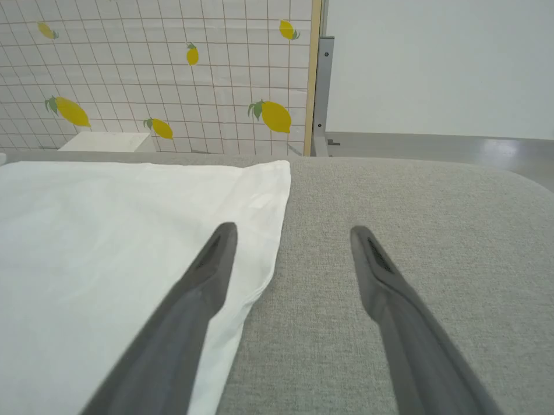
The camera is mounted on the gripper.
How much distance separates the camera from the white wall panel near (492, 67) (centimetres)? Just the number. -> 81.5
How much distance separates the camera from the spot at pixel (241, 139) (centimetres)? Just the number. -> 85.1
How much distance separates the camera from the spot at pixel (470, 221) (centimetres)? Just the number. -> 24.8
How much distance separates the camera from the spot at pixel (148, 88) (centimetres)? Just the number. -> 77.1
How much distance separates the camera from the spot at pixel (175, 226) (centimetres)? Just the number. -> 23.1
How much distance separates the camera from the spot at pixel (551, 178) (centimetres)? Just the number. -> 90.7
